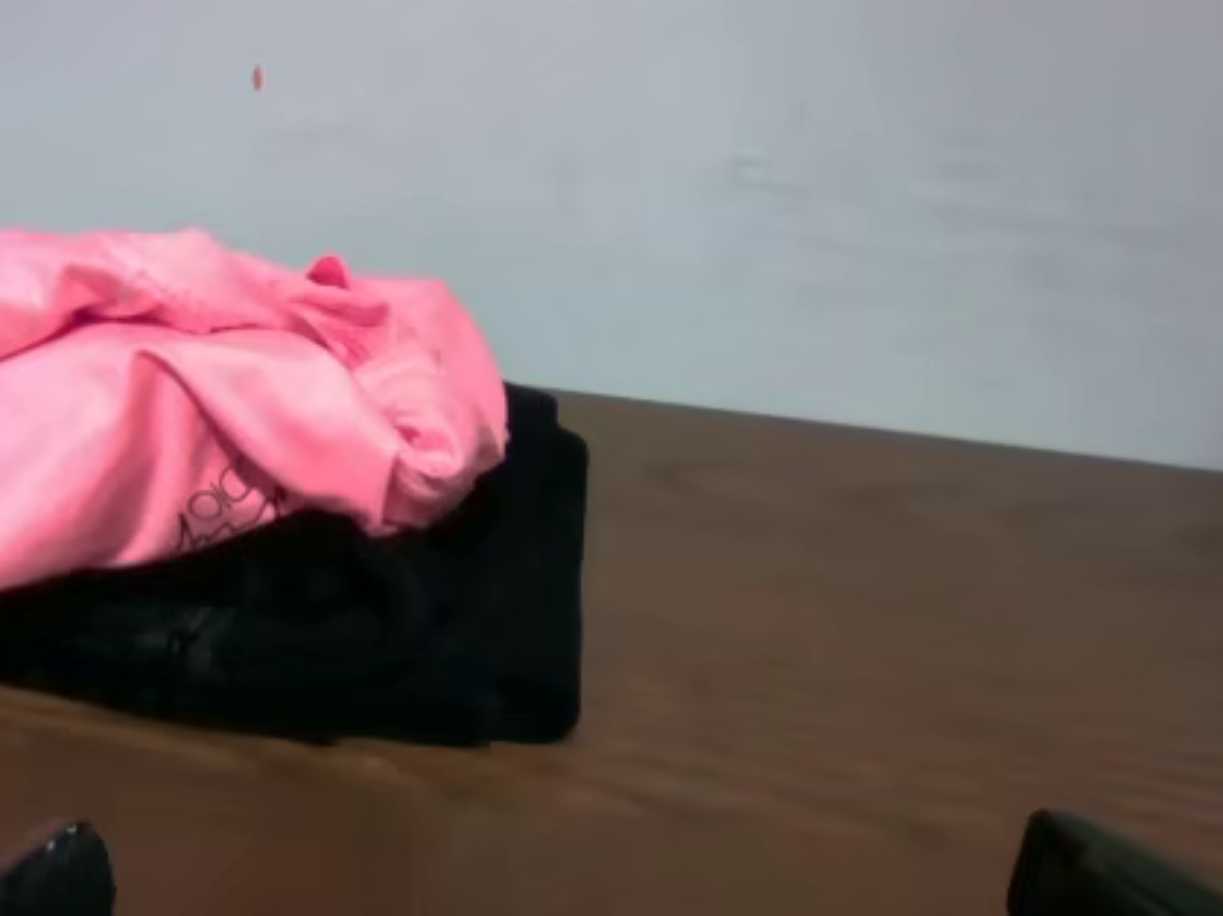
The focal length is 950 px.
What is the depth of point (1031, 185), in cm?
54.5
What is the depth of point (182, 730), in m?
0.331
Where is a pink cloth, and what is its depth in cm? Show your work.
Pixel: (197, 389)
Edge pixels: (171, 233), (220, 539)
Span in the image = √((220 − 171)² + (539 − 233)²) = 310 px
Actual span ≈ 9.5 cm
Depth = focal length × actual span / span in the image = 950 × 9.5 / 310 = 29.1 cm
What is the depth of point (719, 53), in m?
0.519
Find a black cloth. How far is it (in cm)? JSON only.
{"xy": [313, 631], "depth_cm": 32.3}
